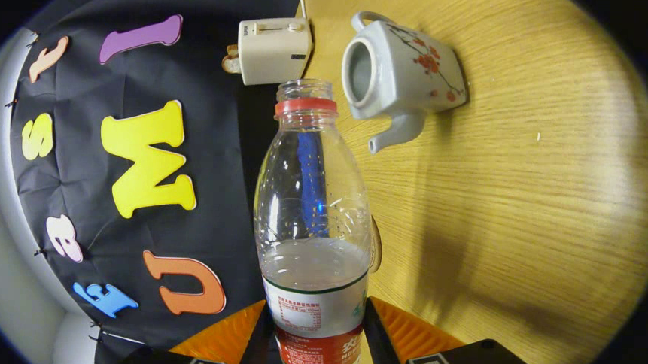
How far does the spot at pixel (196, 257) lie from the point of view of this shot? 629 mm
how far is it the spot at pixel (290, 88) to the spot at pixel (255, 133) 538 mm
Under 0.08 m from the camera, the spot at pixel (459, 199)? No
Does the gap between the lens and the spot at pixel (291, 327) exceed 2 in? Yes
